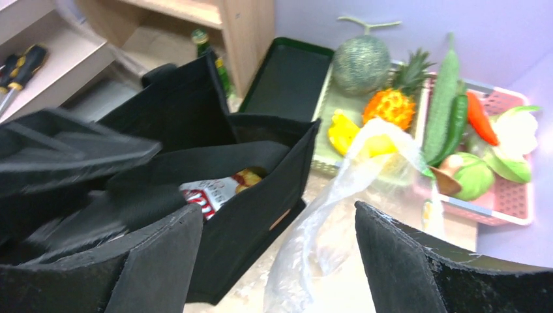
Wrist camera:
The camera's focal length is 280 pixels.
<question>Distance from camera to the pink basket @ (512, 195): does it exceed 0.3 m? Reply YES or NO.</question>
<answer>YES</answer>
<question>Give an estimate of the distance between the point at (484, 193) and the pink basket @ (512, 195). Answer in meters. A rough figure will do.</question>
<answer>0.06 m</answer>
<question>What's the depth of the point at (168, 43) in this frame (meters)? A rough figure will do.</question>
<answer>0.77 m</answer>
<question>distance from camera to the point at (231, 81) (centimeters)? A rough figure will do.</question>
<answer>67 cm</answer>
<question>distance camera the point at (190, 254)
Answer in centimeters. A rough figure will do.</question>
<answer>13 cm</answer>
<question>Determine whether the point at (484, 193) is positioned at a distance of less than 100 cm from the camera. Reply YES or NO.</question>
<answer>YES</answer>
